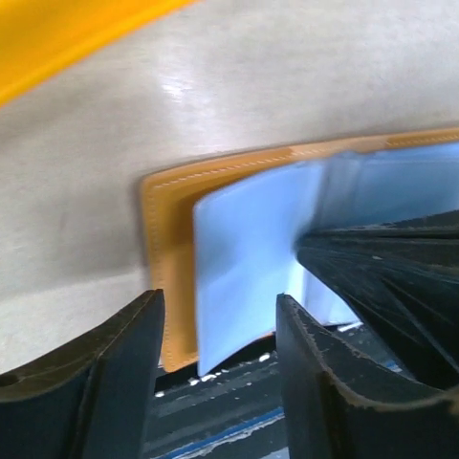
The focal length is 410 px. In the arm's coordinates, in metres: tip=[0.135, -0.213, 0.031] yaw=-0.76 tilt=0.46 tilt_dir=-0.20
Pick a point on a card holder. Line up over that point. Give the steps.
Card holder: at (163, 240)
Going straight down, the gripper lands at: (201, 268)
Gap right in the image ≈ -0.012 m
Gap up in the image ≈ 0.013 m
Image right, in the arm's axes = (cos(yaw), sin(yaw)) = (cos(-0.76), sin(-0.76)) = (0.725, -0.689)
Image up, in the arm's axes = (-sin(yaw), cos(yaw)) = (0.689, 0.725)
Move = gap right × image right + gap up × image up = -0.012 × (0.725, -0.689) + 0.013 × (0.689, 0.725) = (0.000, 0.018) m
Target = tip + move = (0.135, -0.213) + (0.000, 0.018) = (0.135, -0.195) m
Distance to move = √(0.000² + 0.018²) = 0.018 m
Lined up to begin with (within 0.02 m)? 0.018 < 0.02, so yes
